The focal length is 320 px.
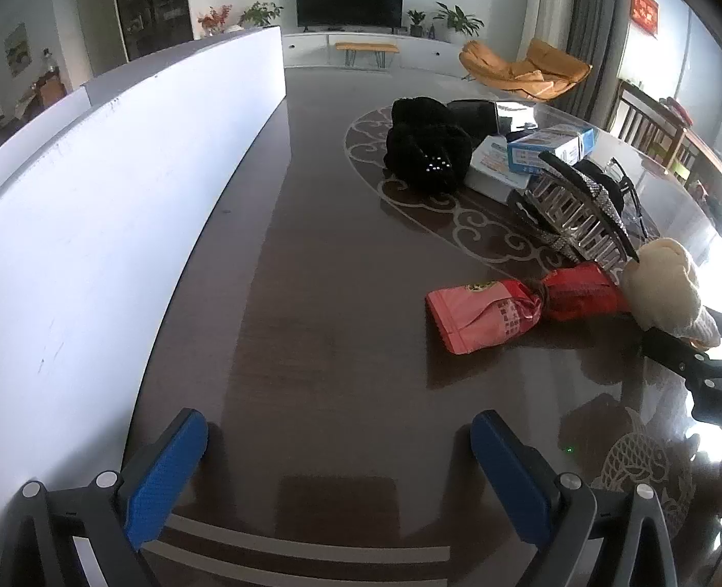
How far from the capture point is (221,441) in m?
0.092

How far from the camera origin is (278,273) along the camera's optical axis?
0.140 meters

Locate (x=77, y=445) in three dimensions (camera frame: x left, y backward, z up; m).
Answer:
(0.085, -0.058, -0.043)

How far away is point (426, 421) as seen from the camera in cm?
10.3

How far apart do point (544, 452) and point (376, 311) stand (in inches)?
3.51

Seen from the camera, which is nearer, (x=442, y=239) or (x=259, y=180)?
(x=442, y=239)

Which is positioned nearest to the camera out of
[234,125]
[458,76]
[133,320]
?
[133,320]

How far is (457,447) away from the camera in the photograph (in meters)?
0.097

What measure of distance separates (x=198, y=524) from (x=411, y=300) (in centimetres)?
12.0

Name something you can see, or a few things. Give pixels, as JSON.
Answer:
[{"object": "knitted pouch", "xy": [662, 285]}]

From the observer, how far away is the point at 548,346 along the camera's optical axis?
125mm

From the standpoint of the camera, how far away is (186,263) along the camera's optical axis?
0.141m

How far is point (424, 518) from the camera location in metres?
0.081

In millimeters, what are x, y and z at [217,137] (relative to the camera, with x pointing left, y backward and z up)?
(82, -158, 95)

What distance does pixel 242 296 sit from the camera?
131 mm

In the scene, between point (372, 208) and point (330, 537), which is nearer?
point (330, 537)

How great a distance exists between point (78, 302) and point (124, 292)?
0.081 ft

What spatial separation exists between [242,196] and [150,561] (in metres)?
0.190
